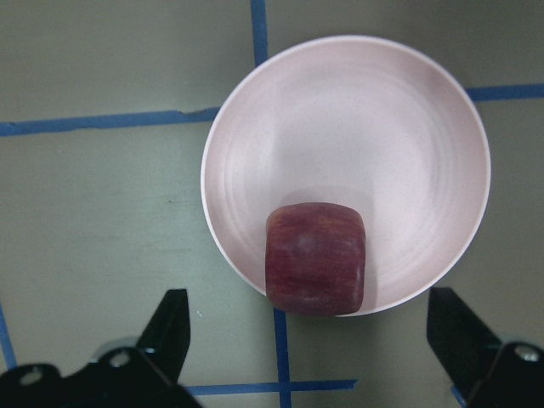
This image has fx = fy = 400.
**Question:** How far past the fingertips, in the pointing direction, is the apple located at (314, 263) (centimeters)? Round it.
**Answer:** About 7 cm

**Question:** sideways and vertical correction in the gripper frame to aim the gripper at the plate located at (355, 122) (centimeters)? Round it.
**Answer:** Right: 4 cm, then up: 7 cm

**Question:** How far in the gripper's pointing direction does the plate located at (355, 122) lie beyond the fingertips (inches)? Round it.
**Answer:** About 6 in

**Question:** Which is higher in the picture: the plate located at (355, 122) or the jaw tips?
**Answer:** The plate located at (355, 122)

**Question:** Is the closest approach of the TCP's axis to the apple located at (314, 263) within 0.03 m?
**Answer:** Yes

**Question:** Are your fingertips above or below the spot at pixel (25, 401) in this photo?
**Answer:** Above

